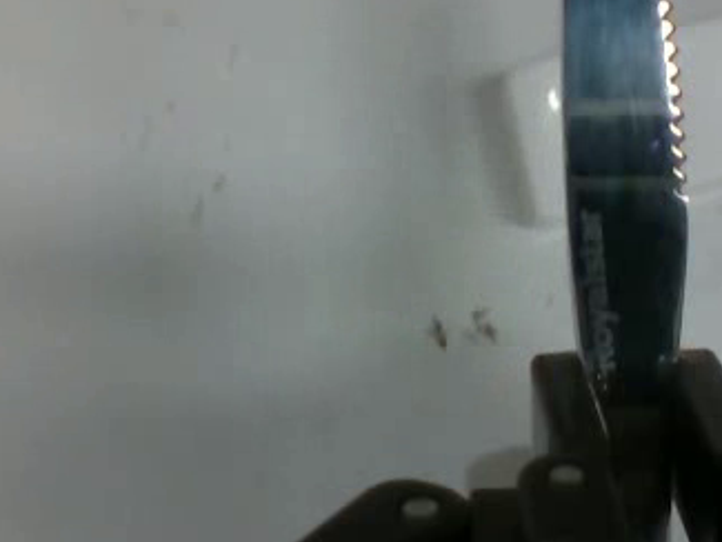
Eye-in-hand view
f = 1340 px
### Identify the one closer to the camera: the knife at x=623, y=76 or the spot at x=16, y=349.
the knife at x=623, y=76

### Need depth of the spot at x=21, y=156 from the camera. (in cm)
approx. 28.9 cm

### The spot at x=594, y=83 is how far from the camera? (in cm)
approx. 17.6 cm

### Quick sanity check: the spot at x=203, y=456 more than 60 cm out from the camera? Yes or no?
no

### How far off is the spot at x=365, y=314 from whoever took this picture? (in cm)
approx. 27.8 cm

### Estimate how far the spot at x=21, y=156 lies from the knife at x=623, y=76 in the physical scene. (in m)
approx. 0.155 m

